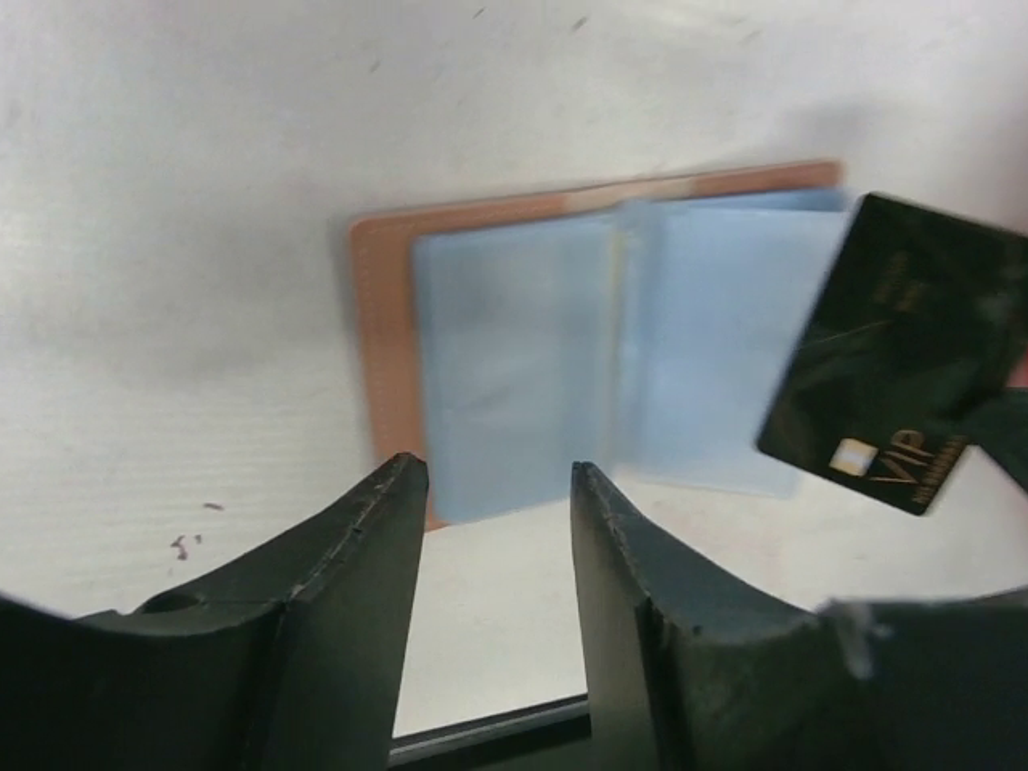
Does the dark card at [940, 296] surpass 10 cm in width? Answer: No
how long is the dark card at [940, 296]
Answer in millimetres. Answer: About 81 mm
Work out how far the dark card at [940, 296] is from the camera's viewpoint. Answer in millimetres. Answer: About 181 mm
